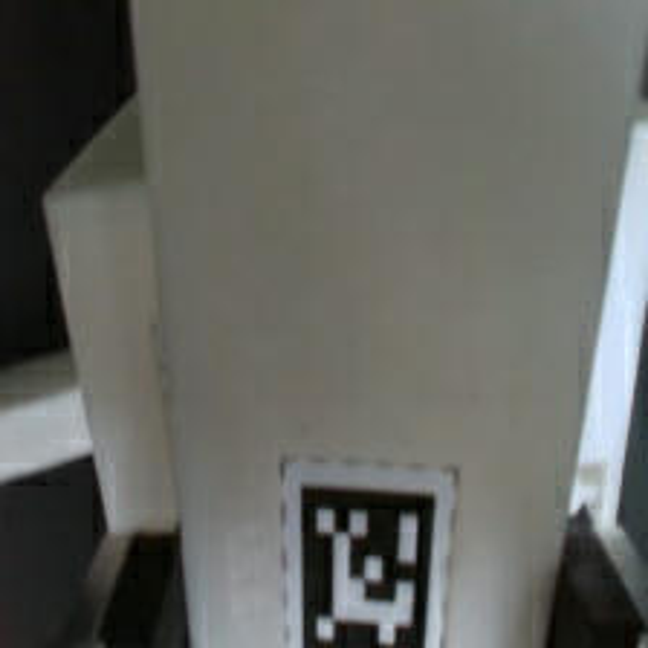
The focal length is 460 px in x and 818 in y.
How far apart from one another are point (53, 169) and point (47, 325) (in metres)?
0.05

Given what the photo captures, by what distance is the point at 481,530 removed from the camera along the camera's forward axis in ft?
0.24

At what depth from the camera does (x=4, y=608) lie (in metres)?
0.28

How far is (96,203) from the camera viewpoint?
0.12 meters

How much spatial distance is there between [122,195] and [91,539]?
19.9cm

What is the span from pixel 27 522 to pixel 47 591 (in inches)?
1.26

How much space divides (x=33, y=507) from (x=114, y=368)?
0.18 meters

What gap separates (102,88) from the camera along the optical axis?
0.691 ft

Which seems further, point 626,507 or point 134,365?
point 626,507

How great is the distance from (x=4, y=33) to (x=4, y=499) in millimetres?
146

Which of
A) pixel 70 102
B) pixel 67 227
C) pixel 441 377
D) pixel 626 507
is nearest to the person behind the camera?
pixel 441 377

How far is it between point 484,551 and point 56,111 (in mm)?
217

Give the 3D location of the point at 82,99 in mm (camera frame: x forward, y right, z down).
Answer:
(211, -113, -57)

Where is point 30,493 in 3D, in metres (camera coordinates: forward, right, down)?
(0.259, -0.168, 0.055)

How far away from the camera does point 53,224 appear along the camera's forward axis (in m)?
0.12

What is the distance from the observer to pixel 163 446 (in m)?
0.13

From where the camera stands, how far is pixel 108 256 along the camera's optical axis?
0.398 feet

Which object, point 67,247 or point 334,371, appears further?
point 67,247

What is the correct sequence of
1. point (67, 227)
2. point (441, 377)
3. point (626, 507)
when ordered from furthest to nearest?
1. point (626, 507)
2. point (67, 227)
3. point (441, 377)

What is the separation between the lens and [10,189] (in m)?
0.22

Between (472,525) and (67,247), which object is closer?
(472,525)

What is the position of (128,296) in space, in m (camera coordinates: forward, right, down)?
(0.124, -0.054, -0.003)

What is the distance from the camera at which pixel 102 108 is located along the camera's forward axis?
213 mm
